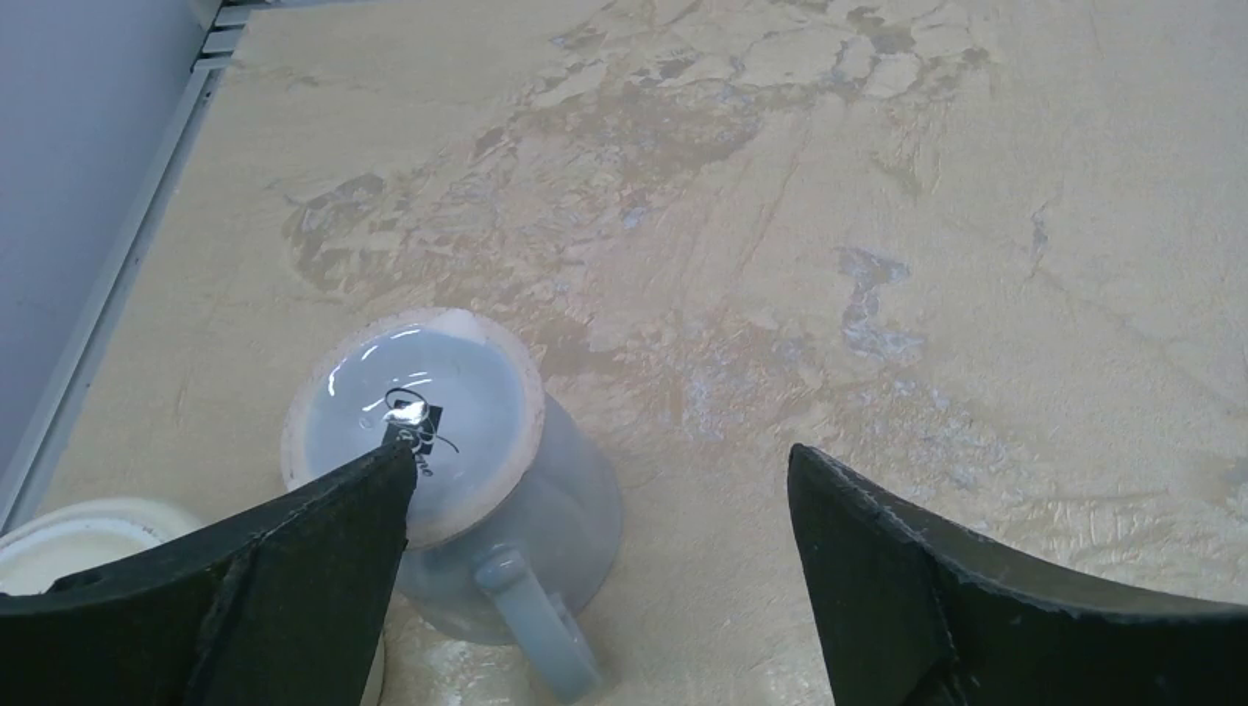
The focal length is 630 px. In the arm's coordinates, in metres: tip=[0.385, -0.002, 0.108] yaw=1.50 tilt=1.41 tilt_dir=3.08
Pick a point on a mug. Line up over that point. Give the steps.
Mug: at (442, 471)
Where the gripper would land: (630, 564)
Error right in the picture ≈ -0.040 m
Error up in the picture ≈ 0.000 m
Picture right, in the arm's axes = (cos(yaw), sin(yaw)) = (cos(1.50), sin(1.50)) = (0.071, 0.997)
Picture up, in the arm's axes = (-sin(yaw), cos(yaw)) = (-0.997, 0.071)
Move = error right * picture right + error up * picture up = -0.040 * (0.071, 0.997) + 0.000 * (-0.997, 0.071) = (-0.003, -0.040) m
Target = tip + move = (0.385, -0.002) + (-0.003, -0.040) = (0.382, -0.042) m
Length of the move = sqrt((-0.003)^2 + (-0.040)^2) = 0.040 m
Lined up before moving (within 0.02 m)? 0.040 >= 0.02, so no
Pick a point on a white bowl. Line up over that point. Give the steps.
White bowl: at (81, 537)
Where the gripper would land: (630, 564)
Error right in the picture ≈ -0.132 m
Error up in the picture ≈ -0.013 m (as if seen from straight overhead; perspective puts the point's pixel above the landing spot)
Picture right, in the arm's axes = (cos(yaw), sin(yaw)) = (cos(1.50), sin(1.50)) = (0.071, 0.997)
Picture up, in the arm's axes = (-sin(yaw), cos(yaw)) = (-0.997, 0.071)
Move = error right * picture right + error up * picture up = -0.132 * (0.071, 0.997) + (-0.013) * (-0.997, 0.071) = (0.004, -0.133) m
Target = tip + move = (0.385, -0.002) + (0.004, -0.133) = (0.389, -0.135) m
Length of the move = sqrt(0.004^2 + (-0.133)^2) = 0.133 m
Lined up before moving (within 0.02 m)? 0.133 >= 0.02, so no
